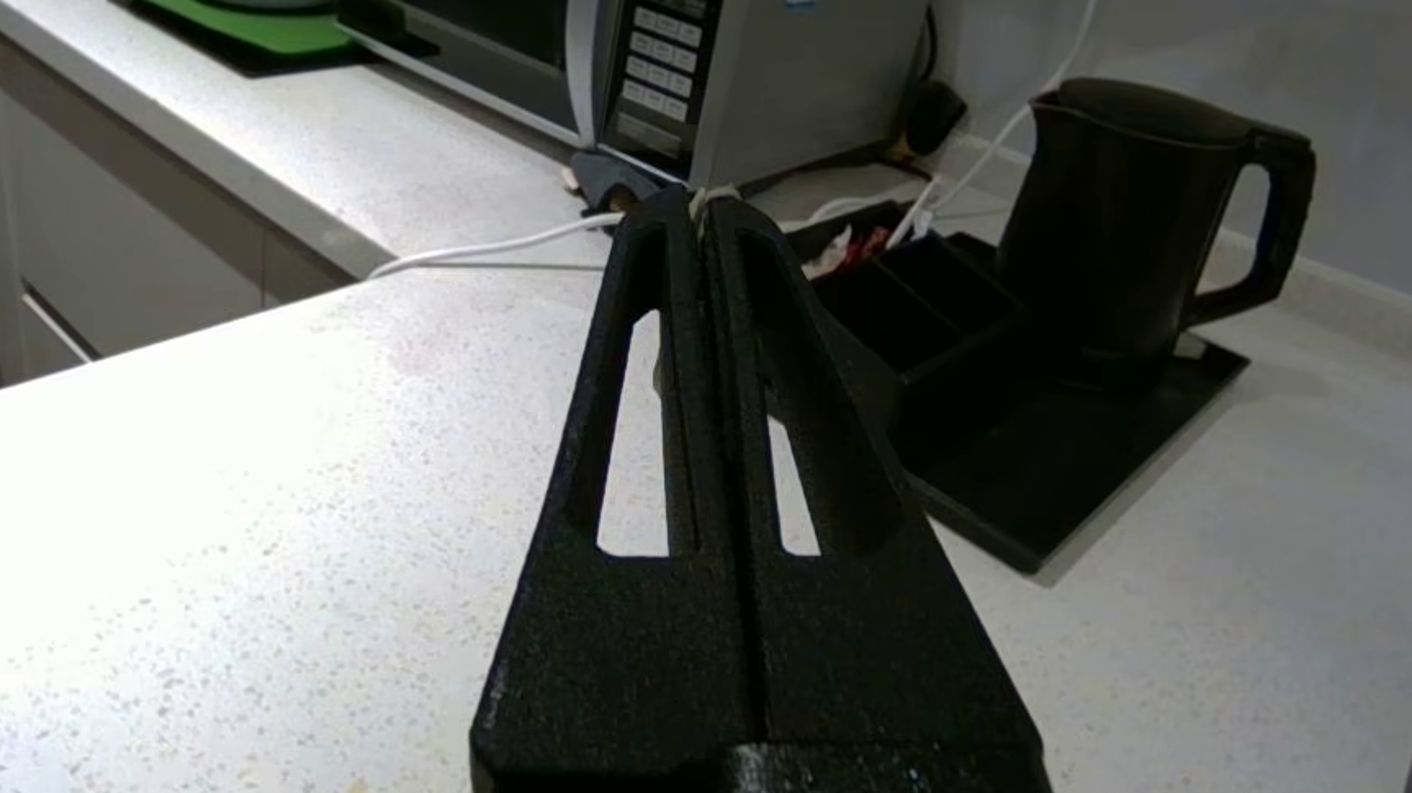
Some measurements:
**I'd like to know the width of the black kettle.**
Roughly 18.3 cm.

